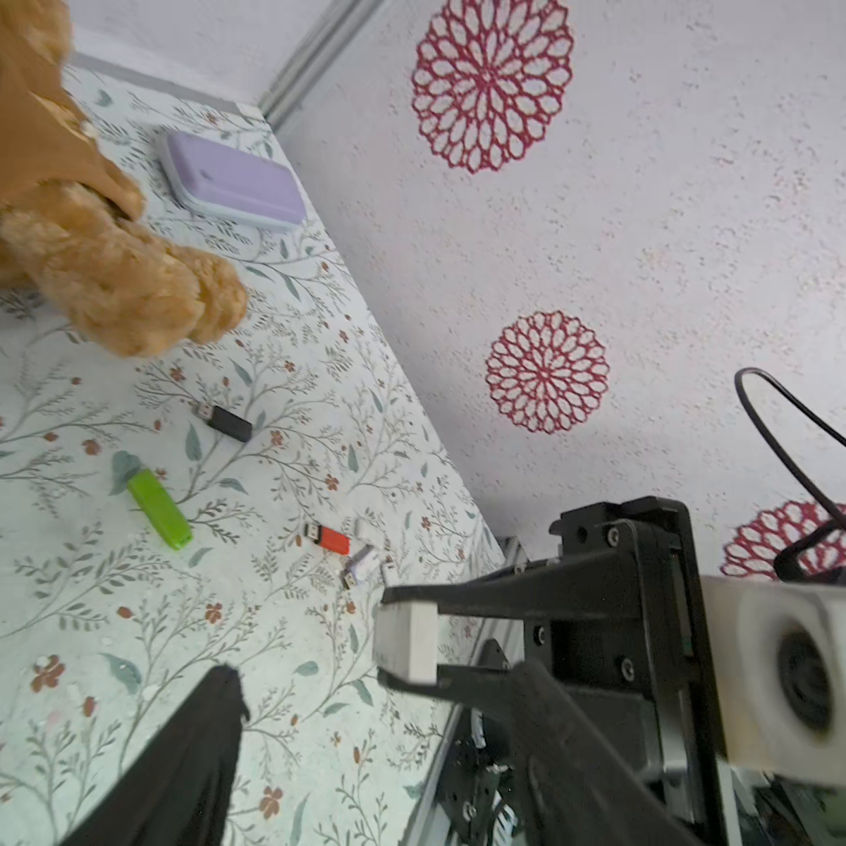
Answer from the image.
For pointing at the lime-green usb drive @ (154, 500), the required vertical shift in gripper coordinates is down.
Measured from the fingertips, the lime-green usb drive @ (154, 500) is 30 cm away.
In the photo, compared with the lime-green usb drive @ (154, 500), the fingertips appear lower.
